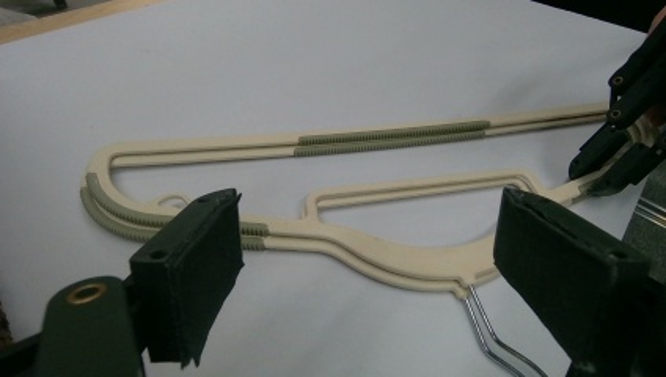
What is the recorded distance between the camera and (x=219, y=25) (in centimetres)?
36.9

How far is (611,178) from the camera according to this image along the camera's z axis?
0.214 meters

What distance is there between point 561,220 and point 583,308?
19 mm

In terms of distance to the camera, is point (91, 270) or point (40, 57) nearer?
point (91, 270)

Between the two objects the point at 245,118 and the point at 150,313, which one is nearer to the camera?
the point at 150,313

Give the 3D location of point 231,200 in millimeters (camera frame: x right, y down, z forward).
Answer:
(-28, 3, 92)

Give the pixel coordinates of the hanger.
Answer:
(393,261)

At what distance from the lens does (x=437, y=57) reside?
13.60 inches

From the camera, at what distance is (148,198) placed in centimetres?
21.1

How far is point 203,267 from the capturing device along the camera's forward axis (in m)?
0.076

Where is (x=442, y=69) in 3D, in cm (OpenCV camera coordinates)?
(10.5, -11.5, 32.9)

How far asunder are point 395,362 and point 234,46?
0.316 meters

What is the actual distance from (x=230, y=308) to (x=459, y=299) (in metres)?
0.118

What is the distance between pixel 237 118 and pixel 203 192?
0.076 m

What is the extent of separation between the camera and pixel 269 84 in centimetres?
30.0

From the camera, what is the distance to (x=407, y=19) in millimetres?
402

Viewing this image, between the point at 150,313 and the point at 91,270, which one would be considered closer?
the point at 150,313

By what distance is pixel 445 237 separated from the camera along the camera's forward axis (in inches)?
7.99
